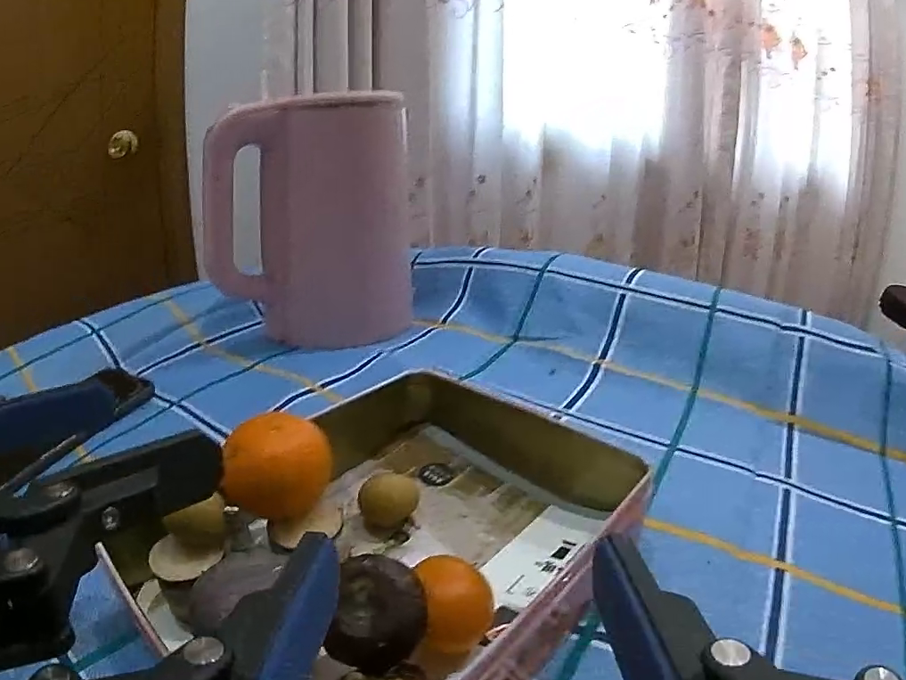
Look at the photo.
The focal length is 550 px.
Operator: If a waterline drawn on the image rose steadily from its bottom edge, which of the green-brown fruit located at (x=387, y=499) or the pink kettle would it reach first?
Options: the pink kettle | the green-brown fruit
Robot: the green-brown fruit
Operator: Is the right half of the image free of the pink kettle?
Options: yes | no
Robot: yes
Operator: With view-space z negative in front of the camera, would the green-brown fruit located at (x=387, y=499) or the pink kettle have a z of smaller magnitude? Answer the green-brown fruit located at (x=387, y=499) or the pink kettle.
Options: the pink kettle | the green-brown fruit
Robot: the green-brown fruit
